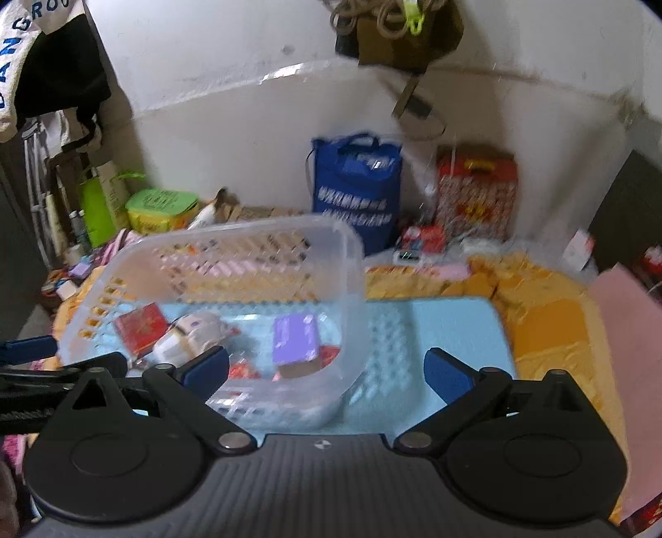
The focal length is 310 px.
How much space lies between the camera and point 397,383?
11.72 inches

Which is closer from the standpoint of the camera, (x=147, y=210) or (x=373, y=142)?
(x=373, y=142)

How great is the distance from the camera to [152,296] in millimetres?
356

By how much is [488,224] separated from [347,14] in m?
0.763

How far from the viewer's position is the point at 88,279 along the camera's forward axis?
81.4 cm

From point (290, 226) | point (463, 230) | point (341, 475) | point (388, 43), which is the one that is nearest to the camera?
point (341, 475)

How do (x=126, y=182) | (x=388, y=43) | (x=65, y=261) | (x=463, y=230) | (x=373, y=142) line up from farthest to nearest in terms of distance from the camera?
(x=65, y=261) > (x=126, y=182) > (x=463, y=230) > (x=373, y=142) > (x=388, y=43)

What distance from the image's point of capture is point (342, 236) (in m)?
0.282

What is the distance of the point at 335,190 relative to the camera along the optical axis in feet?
2.713

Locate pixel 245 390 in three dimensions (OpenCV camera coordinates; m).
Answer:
(-0.050, 0.070, 0.176)

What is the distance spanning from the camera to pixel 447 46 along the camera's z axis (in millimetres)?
472

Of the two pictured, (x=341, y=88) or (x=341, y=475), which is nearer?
(x=341, y=475)

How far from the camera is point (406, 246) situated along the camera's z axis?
937 mm

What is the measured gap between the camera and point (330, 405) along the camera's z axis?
0.810 feet

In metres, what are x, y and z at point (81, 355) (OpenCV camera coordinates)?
(-0.241, 0.077, 0.224)

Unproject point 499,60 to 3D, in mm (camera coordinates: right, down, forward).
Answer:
(478, -601, 601)

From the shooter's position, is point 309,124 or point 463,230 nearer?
point 309,124

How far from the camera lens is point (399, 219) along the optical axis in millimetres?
977

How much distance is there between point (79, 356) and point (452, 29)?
793mm

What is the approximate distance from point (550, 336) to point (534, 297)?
0.382 ft

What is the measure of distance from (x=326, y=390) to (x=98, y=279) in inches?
11.23

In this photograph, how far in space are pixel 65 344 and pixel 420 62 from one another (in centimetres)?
75.2

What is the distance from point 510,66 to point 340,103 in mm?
522
